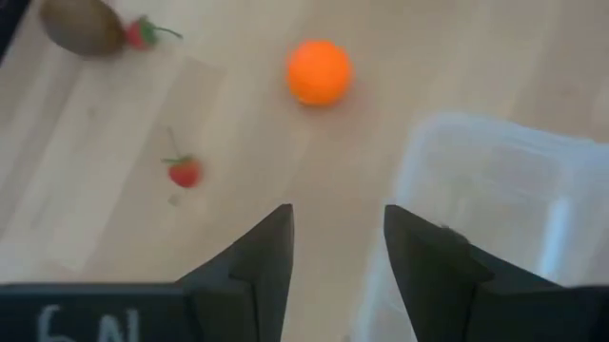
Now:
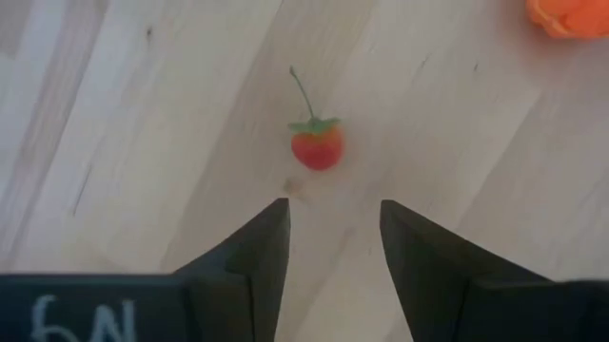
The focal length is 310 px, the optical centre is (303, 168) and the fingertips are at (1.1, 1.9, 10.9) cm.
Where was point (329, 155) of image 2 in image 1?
[193, 177]
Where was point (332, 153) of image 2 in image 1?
[194, 176]
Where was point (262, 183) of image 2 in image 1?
[155, 199]
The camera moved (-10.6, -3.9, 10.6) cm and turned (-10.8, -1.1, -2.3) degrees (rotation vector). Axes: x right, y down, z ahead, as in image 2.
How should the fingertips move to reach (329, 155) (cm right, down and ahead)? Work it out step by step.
Match in image 1: (193, 177)
Lens distortion: small
Without the rotation = (193, 177) rotated by (10.8, 1.1, 2.3) degrees = (199, 114)
Parallax in x = 199 - 329 = -130 px
Pixels from centre = 199 - 303 = -104 px
Depth = (focal length · move right - pixels from centre · move ahead) / parallax = (310 · (-10.6) - (-104) · 10.6) / (-130) = (-3286 - (-1102.4)) / (-130) = -2183.6 / (-130) = 16.8 cm
Right of the camera = (x - centre x) · depth / focal length = (329 - 303) · 16.8 / 310 = 1.4 cm
Down from the camera = (y - centre y) · depth / focal length = (155 - 168) · 16.8 / 310 = -0.7 cm
Offset = (right, down, depth) - fingertips = (1.4, -0.7, 16.8) - (1.1, 1.9, 10.9) = (0.3, -2.6, 5.9) cm
Between the fingers? no
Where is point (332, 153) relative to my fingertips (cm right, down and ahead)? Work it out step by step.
Match in image 1: (194, 176)
Lens distortion: small
Without the rotation = (194, 176) rotated by (10.8, 1.1, 2.3) degrees = (200, 113)
Parallax in x = 200 - 332 = -132 px
Pixels from centre = 200 - 303 = -103 px
Depth = (focal length · move right - pixels from centre · move ahead) / parallax = (310 · (-10.6) - (-103) · 10.6) / (-132) = (-3286 - (-1091.8)) / (-132) = -2194.2 / (-132) = 16.6 cm
Right of the camera = (x - centre x) · depth / focal length = (332 - 303) · 16.6 / 310 = 1.6 cm
Down from the camera = (y - centre y) · depth / focal length = (153 - 168) · 16.6 / 310 = -0.8 cm
Offset = (right, down, depth) - fingertips = (1.6, -0.8, 16.6) - (1.1, 1.9, 10.9) = (0.5, -2.7, 5.7) cm
Between the fingers? no
